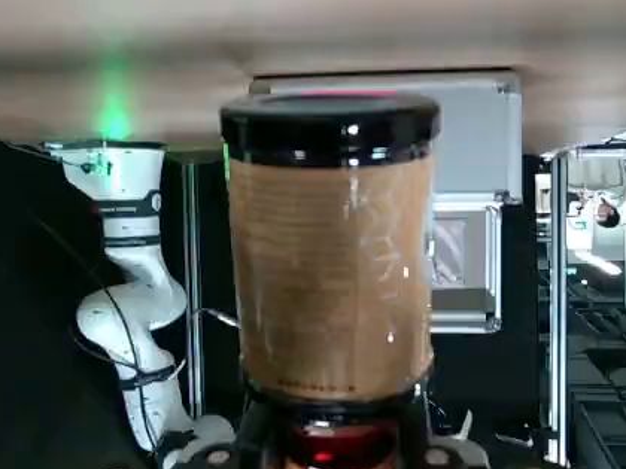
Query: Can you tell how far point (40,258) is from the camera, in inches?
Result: Approximately 46.4 inches.
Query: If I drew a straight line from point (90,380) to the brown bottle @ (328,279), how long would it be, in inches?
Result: Approximately 52.2 inches.
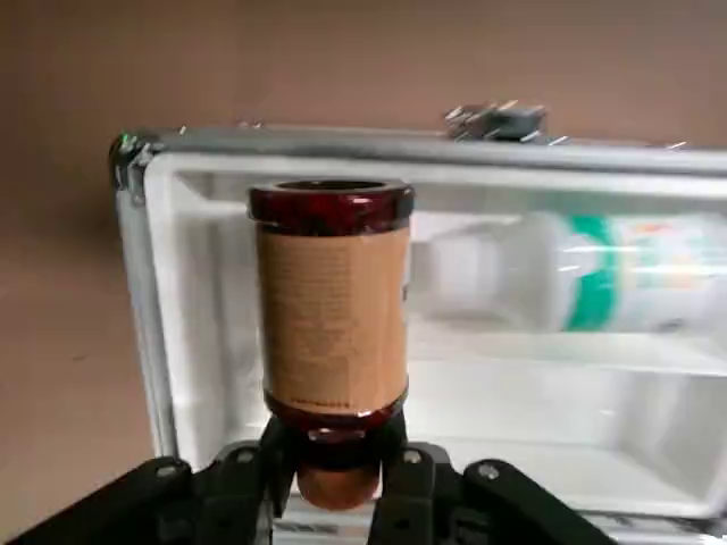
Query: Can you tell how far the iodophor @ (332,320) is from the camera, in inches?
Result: Approximately 4.1 inches.
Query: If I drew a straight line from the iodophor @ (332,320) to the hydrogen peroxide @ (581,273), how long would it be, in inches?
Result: Approximately 3.4 inches.
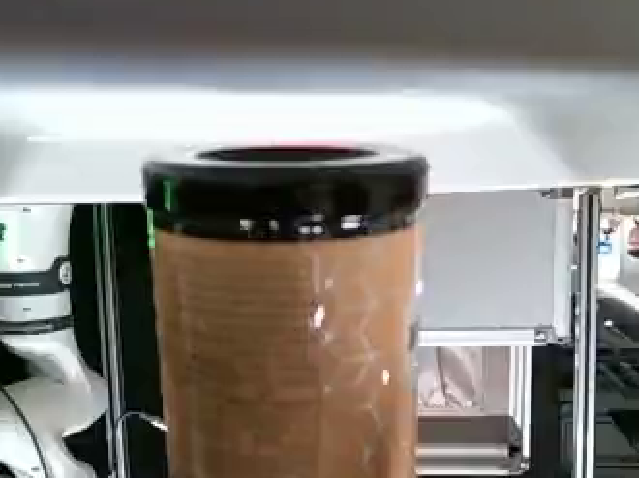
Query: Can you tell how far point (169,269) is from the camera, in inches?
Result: Approximately 4.1 inches.
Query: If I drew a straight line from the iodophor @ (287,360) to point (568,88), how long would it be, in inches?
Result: Approximately 2.1 inches.
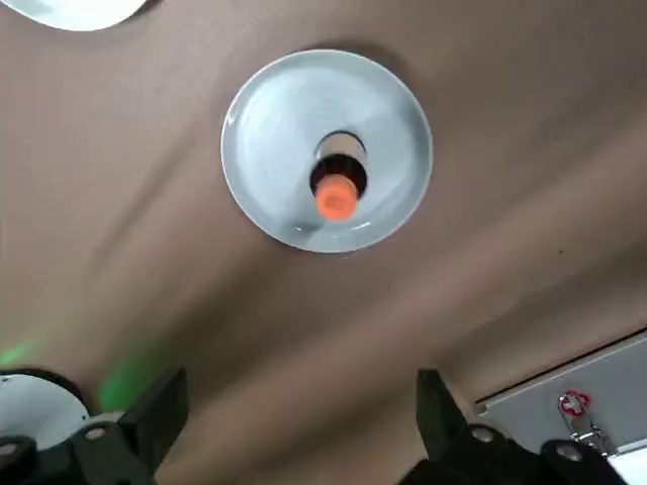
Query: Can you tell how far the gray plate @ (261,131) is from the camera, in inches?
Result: Approximately 13.4 inches.
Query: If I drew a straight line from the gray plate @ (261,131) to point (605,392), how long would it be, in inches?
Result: Approximately 18.0 inches.
